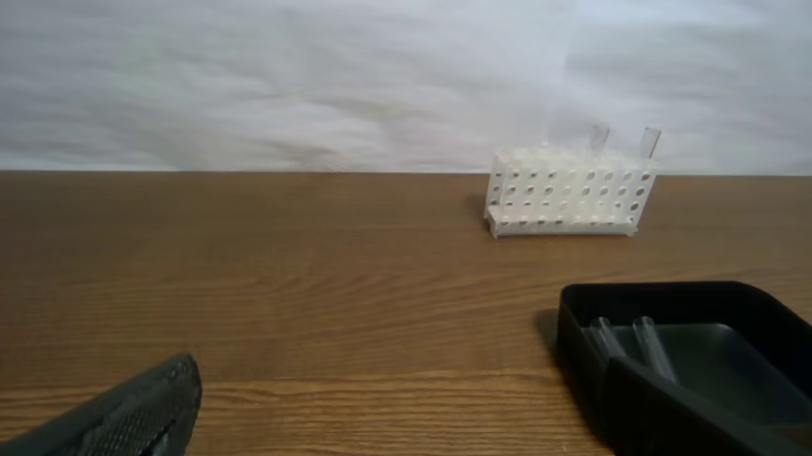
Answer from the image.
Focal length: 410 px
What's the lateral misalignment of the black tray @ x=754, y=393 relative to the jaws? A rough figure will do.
Right by 0.26 m
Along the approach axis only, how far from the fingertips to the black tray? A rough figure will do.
0.16 m
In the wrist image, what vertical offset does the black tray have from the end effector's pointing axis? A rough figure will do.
Down by 0.17 m
